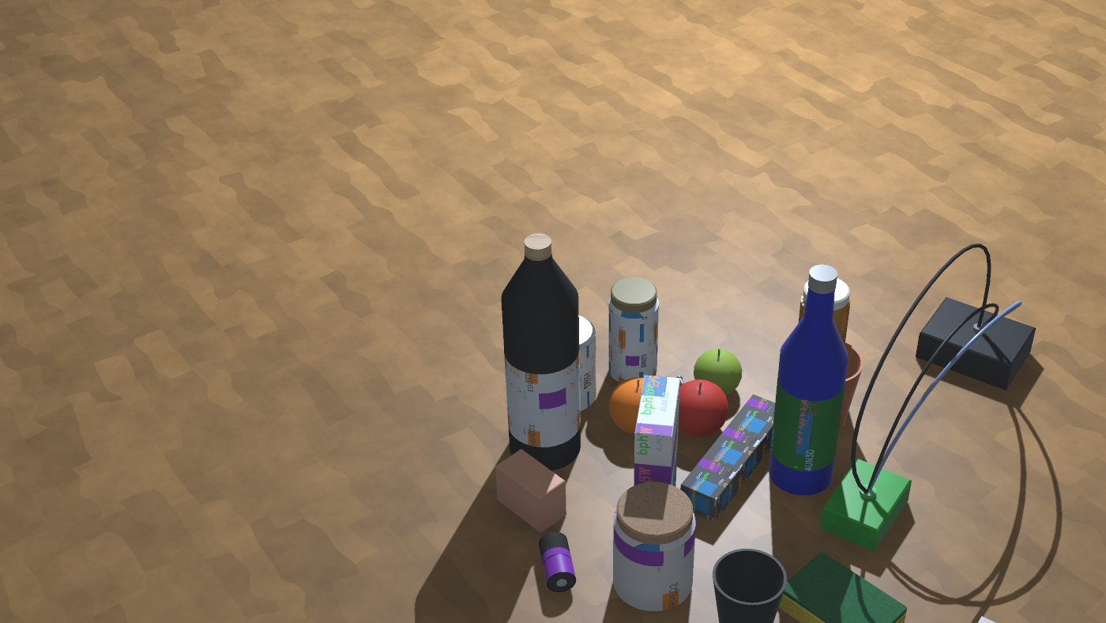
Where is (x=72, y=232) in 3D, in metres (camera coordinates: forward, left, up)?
(2.214, 0.716, 0.118)

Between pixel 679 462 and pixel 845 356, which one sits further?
pixel 679 462

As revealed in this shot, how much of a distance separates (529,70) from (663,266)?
601 millimetres

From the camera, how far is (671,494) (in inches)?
62.83

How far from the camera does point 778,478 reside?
176.1 cm

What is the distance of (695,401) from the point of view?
70.84 inches

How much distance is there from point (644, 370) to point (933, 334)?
37.7cm

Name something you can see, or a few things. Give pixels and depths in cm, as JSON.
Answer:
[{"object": "bottle", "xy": [542, 358], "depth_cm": 168.8}, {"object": "box", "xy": [731, 458], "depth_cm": 175.6}]

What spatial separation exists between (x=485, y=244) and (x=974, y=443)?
0.751 metres

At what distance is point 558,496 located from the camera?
1.711m

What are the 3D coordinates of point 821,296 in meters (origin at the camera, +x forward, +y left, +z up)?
(1.602, -0.290, 0.016)

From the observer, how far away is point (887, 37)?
2.623 metres

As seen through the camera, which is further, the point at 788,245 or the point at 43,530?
the point at 788,245

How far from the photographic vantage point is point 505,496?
1742mm

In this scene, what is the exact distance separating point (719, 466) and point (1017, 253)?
65.3 cm

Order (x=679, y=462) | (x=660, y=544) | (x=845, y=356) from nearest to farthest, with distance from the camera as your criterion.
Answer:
(x=660, y=544)
(x=845, y=356)
(x=679, y=462)

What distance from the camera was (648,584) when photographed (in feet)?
5.225

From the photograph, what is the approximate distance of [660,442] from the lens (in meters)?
1.591
